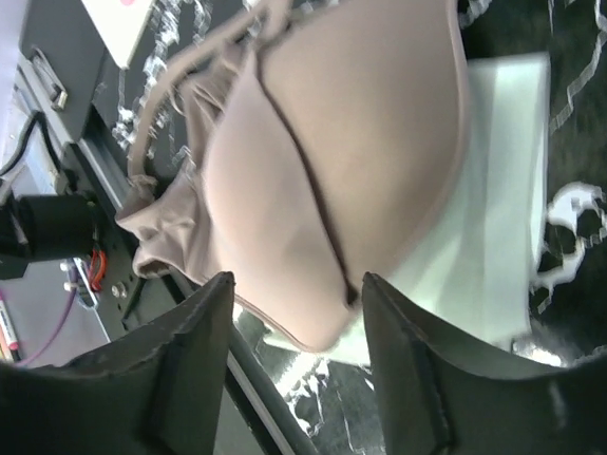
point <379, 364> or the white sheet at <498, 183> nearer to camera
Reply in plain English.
Point <379, 364> is closer.
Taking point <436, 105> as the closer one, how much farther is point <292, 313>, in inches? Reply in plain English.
I'd say 1.6 inches.
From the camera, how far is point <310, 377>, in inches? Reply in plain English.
Approximately 9.6 inches.
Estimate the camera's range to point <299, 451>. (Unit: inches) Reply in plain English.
About 10.2 inches from the camera.
